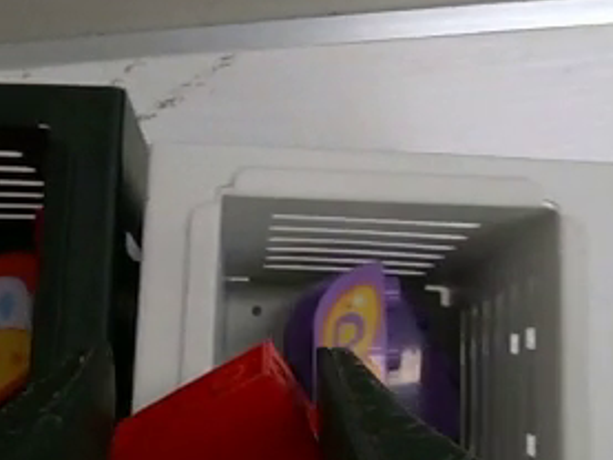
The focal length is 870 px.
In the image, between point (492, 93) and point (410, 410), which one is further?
point (492, 93)

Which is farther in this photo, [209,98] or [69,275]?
[209,98]

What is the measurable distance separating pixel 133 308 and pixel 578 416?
0.328ft

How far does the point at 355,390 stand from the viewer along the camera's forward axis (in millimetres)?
117

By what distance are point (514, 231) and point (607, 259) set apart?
0.03m

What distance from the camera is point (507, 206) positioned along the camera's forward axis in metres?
0.20

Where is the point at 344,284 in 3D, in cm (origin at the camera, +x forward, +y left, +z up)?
(22.9, -1.0, -1.4)

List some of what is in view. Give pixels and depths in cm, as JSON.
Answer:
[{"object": "red wedge", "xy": [206, 432], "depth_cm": 13.7}]

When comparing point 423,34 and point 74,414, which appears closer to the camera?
point 74,414

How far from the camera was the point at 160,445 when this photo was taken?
0.14m

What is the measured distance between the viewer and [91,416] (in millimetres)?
119

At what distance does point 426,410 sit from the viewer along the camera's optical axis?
0.24 m

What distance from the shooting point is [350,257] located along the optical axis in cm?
24.7

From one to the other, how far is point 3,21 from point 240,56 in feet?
0.31

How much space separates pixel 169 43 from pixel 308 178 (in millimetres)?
174

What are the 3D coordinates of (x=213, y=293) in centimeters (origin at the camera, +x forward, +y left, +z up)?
(18.6, 2.0, -1.4)

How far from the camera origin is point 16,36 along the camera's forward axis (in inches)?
13.29

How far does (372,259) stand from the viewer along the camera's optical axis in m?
0.25
